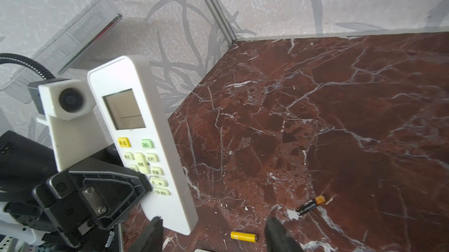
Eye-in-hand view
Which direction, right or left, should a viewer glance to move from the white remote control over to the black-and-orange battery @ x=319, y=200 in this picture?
right
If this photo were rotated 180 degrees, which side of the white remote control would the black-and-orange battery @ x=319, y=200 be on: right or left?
left
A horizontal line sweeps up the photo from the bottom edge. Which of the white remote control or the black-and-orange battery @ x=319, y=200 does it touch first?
the black-and-orange battery
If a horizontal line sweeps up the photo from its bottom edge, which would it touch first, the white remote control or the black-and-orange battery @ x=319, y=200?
the black-and-orange battery
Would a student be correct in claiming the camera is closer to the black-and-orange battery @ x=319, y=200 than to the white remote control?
no
